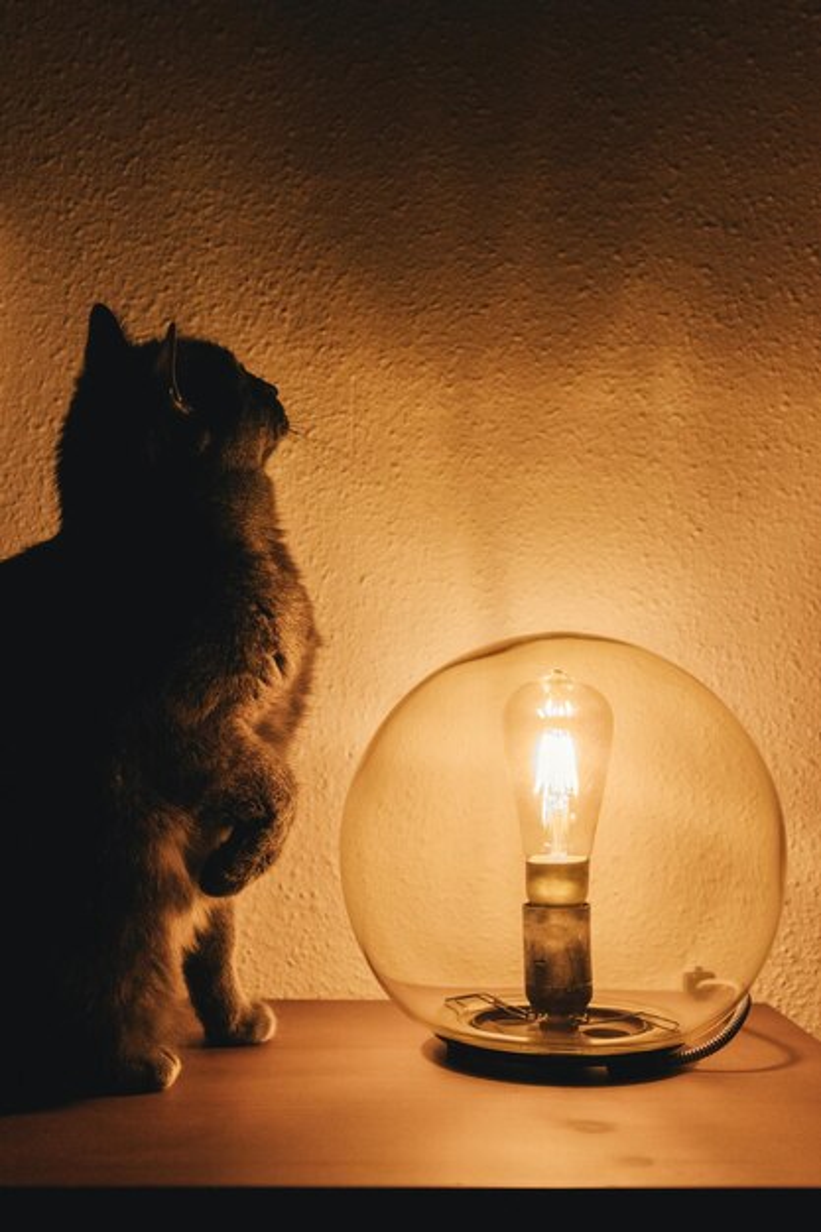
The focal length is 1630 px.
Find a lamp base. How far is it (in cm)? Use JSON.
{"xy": [560, 1030], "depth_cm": 91.8}
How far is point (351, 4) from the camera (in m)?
1.14
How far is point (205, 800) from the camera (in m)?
0.92
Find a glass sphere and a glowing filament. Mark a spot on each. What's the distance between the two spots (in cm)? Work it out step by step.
Glass sphere: pixel (636, 866), depth ≈ 93.7 cm
Glowing filament: pixel (556, 786), depth ≈ 94.4 cm
Difference across the image ≈ 6.5 cm
Depth difference = 94.4 - 93.7 = 0.7 cm
Total distance = sqrt(difference across the image^2 + depth difference^2) = sqrt(6.5^2 + 0.7^2) = 6.5 cm
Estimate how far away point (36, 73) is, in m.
1.14
